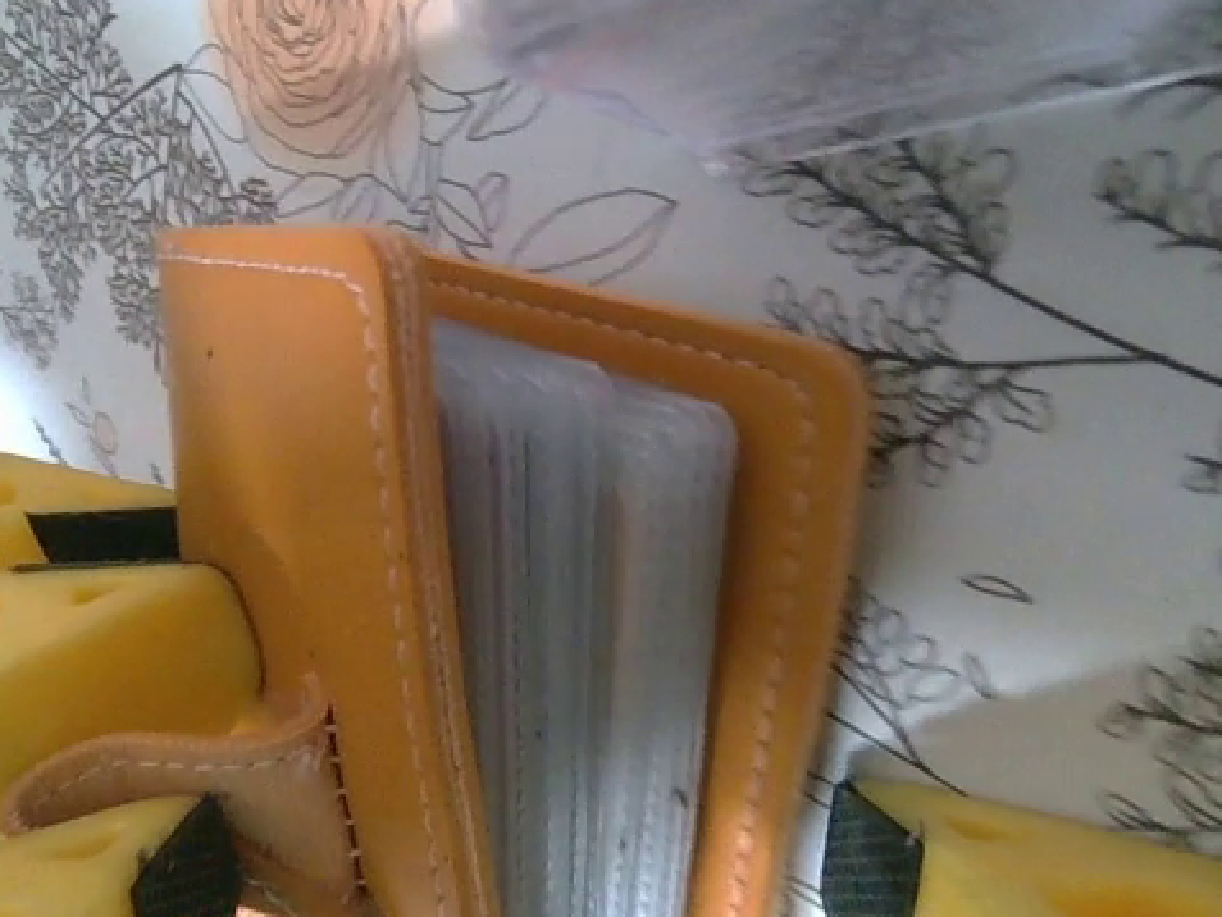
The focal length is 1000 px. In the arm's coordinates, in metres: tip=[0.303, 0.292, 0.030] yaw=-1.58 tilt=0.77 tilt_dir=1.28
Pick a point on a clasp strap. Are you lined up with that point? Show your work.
Clasp strap: pixel (242, 803)
Going straight down, the gripper lands at: (530, 823)
Offset right in the image ≈ -0.018 m
Offset up in the image ≈ 0.004 m
Image right, in the arm's axes = (cos(yaw), sin(yaw)) = (cos(-1.58), sin(-1.58)) = (-0.009, -1.000)
Image up, in the arm's axes = (-sin(yaw), cos(yaw)) = (1.000, -0.009)
Move = offset right × image right + offset up × image up = -0.018 × (-0.009, -1.000) + 0.004 × (1.000, -0.009) = (0.004, 0.018) m
New position = tip + move = (0.303, 0.292) + (0.004, 0.018) = (0.307, 0.310) m
Distance to move = √(0.004² + 0.018²) = 0.018 m
Lined up (within 0.02 m)? 0.018 < 0.02, so yes
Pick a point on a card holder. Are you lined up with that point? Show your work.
Card holder: pixel (308, 600)
Going straight down, the gripper lands at: (530, 823)
Offset right in the image ≈ -0.015 m
Offset up in the image ≈ 0.022 m
Image right, in the arm's axes = (cos(yaw), sin(yaw)) = (cos(-1.58), sin(-1.58)) = (-0.009, -1.000)
Image up, in the arm's axes = (-sin(yaw), cos(yaw)) = (1.000, -0.009)
Move = offset right × image right + offset up × image up = -0.015 × (-0.009, -1.000) + 0.022 × (1.000, -0.009) = (0.022, 0.015) m
New position = tip + move = (0.303, 0.292) + (0.022, 0.015) = (0.325, 0.307) m
Distance to move = √(0.022² + 0.015²) = 0.027 m
Lined up (within 0.02 m)? 0.027 ≥ 0.02, so no
